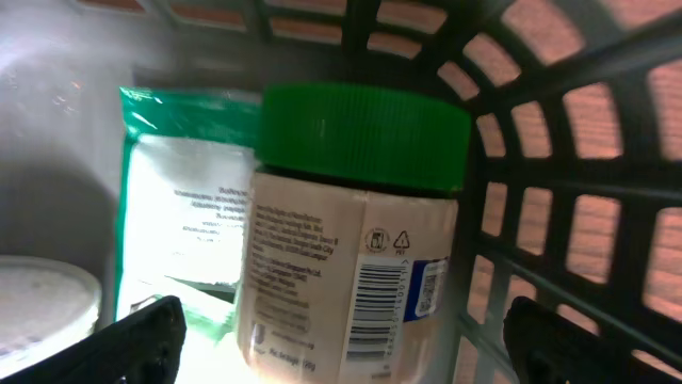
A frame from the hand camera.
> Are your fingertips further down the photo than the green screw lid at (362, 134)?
Yes.
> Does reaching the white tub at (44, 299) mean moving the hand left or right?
Pretty sure it's left.
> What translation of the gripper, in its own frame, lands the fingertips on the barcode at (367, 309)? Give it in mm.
Looks like 7 millimetres to the right, 9 millimetres up and 7 millimetres back.
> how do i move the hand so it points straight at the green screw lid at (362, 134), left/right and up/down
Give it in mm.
Move the gripper 5 millimetres to the right and 49 millimetres up.
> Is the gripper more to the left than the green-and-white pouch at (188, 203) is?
No.
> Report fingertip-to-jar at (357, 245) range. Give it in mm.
The gap is 25 millimetres.
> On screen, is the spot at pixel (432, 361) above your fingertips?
No.
